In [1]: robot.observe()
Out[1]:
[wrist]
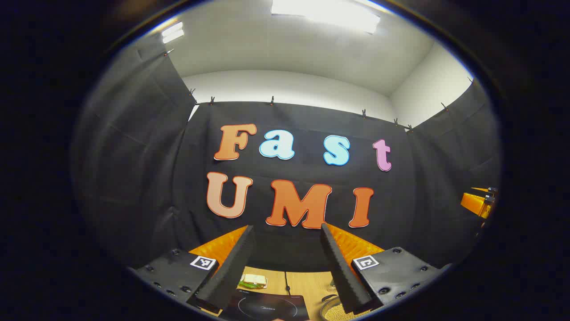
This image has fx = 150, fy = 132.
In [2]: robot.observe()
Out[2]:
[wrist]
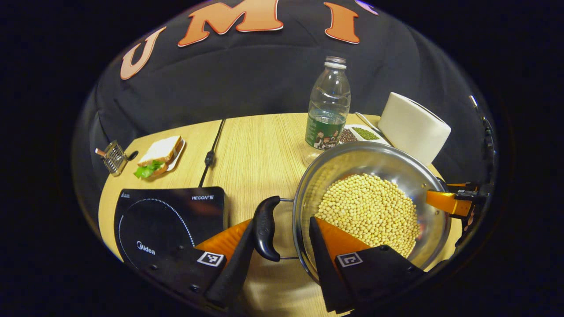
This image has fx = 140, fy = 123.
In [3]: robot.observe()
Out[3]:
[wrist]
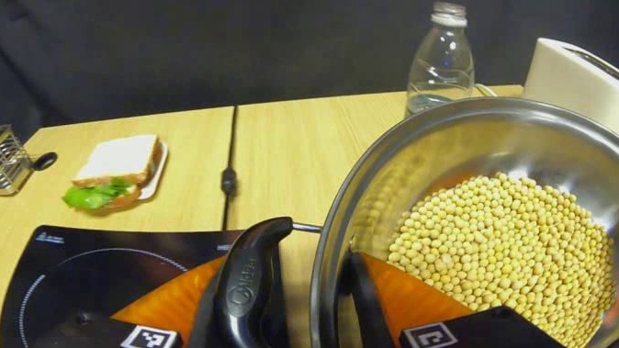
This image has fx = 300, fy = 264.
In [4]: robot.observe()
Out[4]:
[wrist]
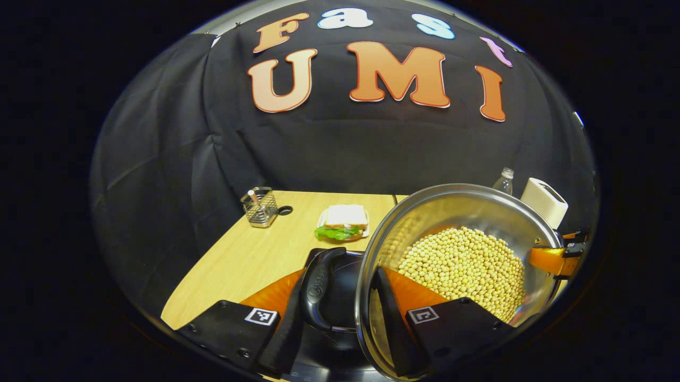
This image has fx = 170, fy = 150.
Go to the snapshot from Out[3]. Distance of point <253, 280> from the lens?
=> Roughly 11.6 centimeters from the viewpoint.
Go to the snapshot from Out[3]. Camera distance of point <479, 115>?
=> Roughly 19.5 centimeters from the viewpoint.
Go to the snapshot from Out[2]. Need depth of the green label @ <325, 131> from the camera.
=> Looks like 21.8 centimeters.
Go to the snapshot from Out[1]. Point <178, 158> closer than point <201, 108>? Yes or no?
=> yes
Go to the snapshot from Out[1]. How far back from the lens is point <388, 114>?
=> I'd say 170.9 centimeters.
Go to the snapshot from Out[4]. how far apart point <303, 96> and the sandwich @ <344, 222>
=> Around 48.6 centimeters.
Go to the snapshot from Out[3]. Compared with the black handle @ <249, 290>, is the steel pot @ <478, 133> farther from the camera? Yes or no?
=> yes
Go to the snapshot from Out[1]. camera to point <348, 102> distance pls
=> Looks like 180.1 centimeters.
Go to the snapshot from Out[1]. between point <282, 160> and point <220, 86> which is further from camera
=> I'd go with point <220, 86>.
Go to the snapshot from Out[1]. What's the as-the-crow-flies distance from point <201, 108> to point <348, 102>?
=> The distance is about 189.4 centimeters.
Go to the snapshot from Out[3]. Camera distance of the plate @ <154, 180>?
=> The depth is 34.2 centimeters.
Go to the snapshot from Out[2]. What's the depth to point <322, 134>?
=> It's about 22.3 centimeters away.
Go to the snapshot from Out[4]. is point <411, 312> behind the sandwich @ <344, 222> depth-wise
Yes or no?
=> no
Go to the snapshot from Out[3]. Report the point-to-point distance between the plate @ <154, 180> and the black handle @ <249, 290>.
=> The distance is about 29.2 centimeters.
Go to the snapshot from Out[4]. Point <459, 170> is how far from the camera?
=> Depth: 55.5 centimeters.
